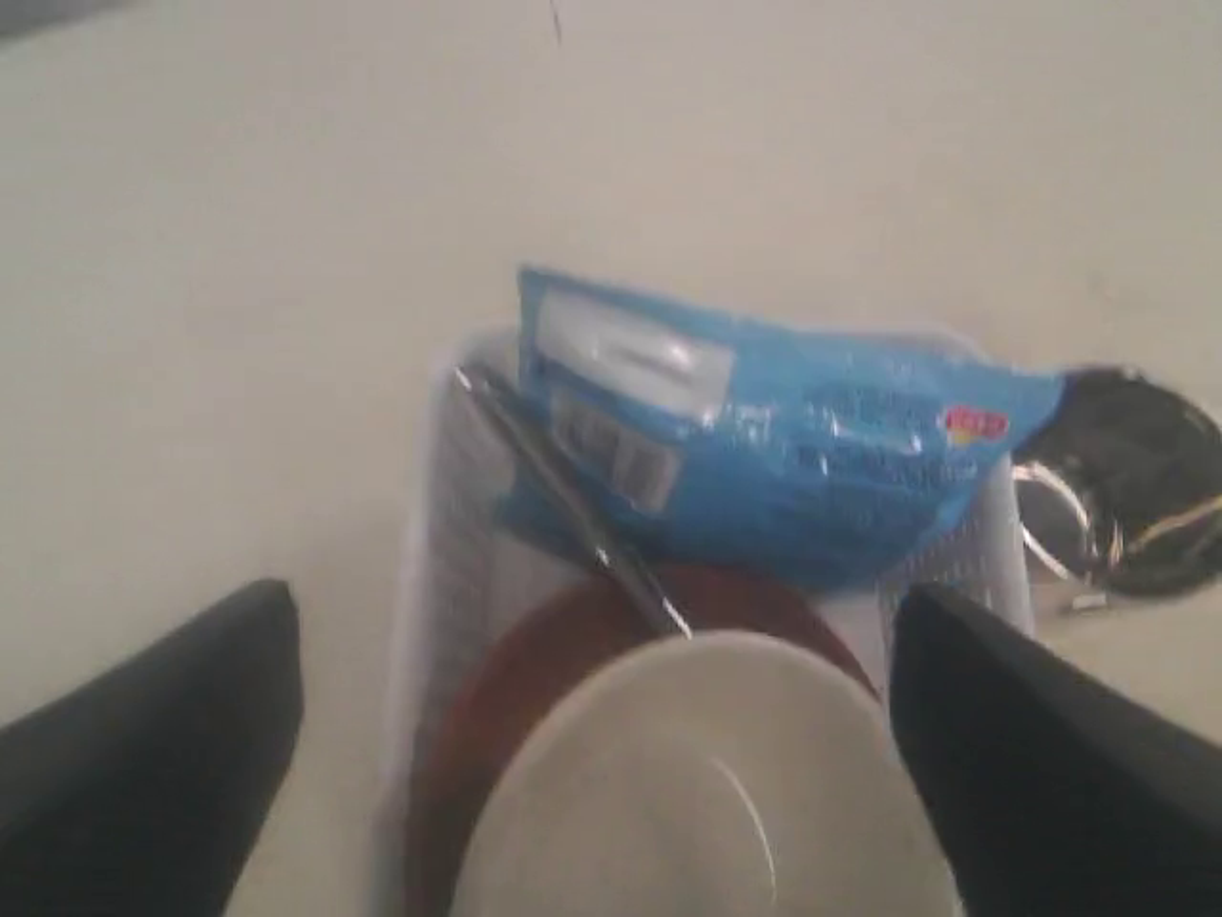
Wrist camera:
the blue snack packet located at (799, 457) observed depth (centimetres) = 22.5
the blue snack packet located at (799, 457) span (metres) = 0.110
